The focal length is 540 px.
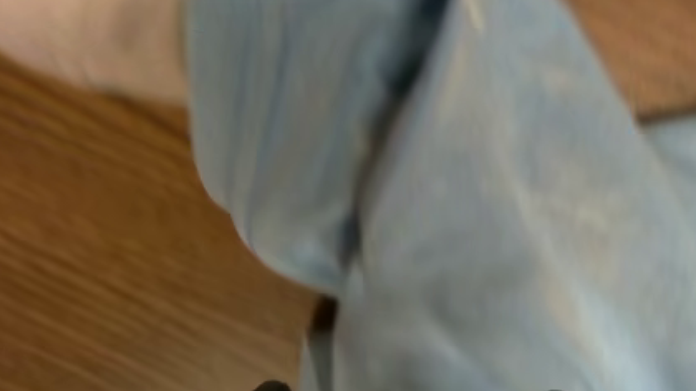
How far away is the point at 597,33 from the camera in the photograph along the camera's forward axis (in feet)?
0.510

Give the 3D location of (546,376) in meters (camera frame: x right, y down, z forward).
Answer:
(0.058, 0.053, 0.150)

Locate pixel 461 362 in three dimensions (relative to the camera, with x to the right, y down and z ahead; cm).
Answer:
(3.4, 5.0, 15.5)

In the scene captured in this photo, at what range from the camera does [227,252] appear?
0.168 metres

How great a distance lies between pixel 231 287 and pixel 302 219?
0.031m

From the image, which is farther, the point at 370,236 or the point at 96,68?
the point at 370,236

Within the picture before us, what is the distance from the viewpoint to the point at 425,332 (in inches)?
6.21

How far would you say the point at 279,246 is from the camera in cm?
16.3

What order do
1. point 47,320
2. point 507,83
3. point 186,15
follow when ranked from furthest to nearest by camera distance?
point 47,320
point 507,83
point 186,15

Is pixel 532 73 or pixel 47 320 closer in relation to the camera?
pixel 532 73

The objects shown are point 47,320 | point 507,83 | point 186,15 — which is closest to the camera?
point 186,15

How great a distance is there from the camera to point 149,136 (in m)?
0.166

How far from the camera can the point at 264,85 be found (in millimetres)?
153

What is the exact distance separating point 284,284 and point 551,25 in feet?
0.363

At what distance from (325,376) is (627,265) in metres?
0.097

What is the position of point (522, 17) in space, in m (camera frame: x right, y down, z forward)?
(0.050, -0.051, 0.152)

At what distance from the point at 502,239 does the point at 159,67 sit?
0.098 m

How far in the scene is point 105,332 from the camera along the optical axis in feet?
0.564

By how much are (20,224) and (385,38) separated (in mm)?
120

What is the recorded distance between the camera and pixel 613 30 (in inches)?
6.11

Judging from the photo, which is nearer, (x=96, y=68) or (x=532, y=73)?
(x=96, y=68)

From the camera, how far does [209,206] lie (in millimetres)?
167

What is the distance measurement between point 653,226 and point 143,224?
15.1 cm
